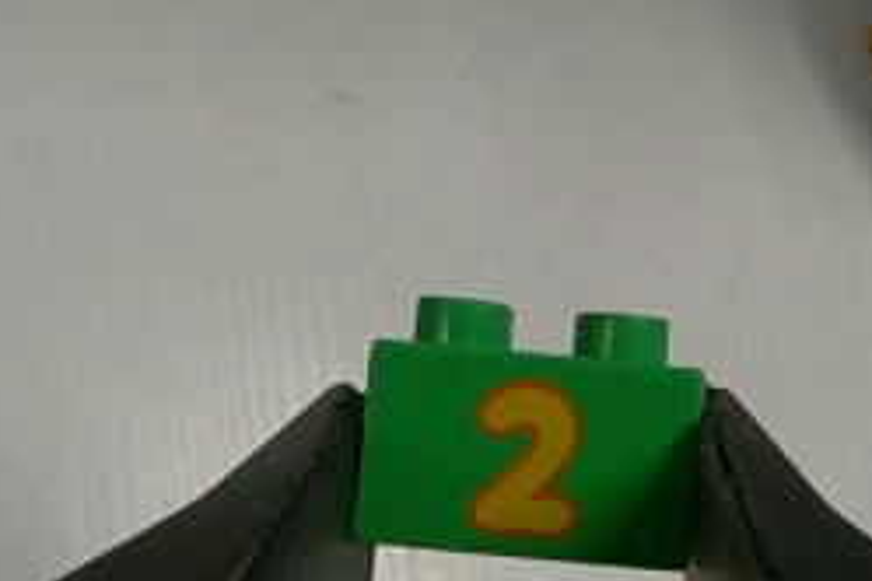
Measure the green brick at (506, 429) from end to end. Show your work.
Actual size: about 3.2 cm
Endpoints: (364, 416), (695, 447)
Apparent size = sqrt((695 - 364)^2 + (447 - 416)^2) = 332 px
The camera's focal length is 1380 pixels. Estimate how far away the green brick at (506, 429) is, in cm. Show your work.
Depth = focal length * actual size / apparent size = 1380 * 3.2 / 332 = 13.3 cm
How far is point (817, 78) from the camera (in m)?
0.444
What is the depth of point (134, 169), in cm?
34.2
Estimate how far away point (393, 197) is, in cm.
36.7
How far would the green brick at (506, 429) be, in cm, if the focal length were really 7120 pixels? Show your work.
Depth = focal length * actual size / apparent size = 7120 * 3.2 / 332 = 68.6 cm
